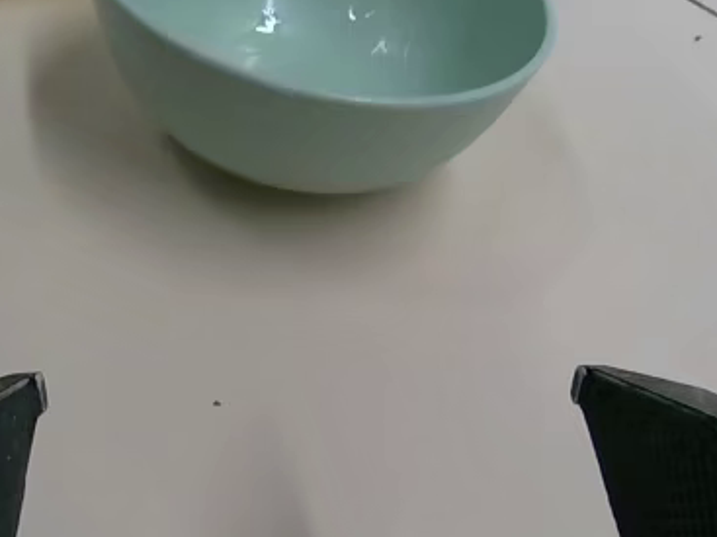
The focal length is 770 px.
Which is further off, point (42, 229) or the bowl at (313, 26)?
A. the bowl at (313, 26)
B. point (42, 229)

A

Which is further off, point (606, 383) or point (137, 444)?
A. point (137, 444)
B. point (606, 383)

A

Which is further off, point (229, 360) or point (376, 22)?
A. point (229, 360)
B. point (376, 22)

B

